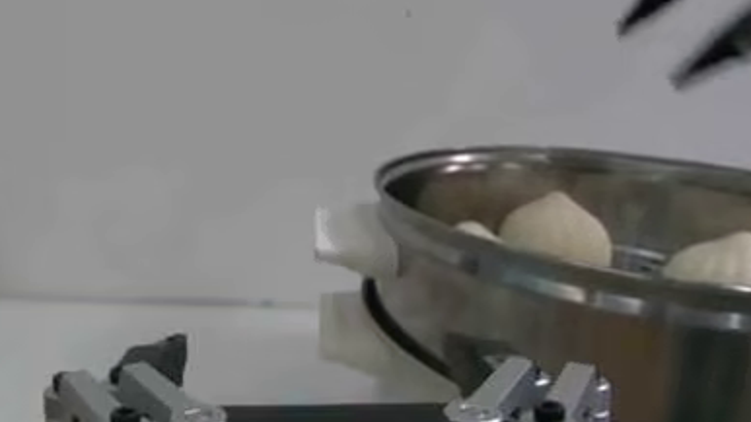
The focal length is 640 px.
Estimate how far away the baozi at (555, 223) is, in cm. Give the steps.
Physical size: about 6.6 cm
Endpoints: (510, 212), (609, 238)
Apparent size = sqrt((609 - 510)^2 + (238 - 212)^2) = 102 px
Distance from the camera = focal length * physical size / apparent size = 640 * 6.6 / 102 = 41.4 cm
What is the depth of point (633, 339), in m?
0.249
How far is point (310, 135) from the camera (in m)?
0.671
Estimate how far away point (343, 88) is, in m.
0.658
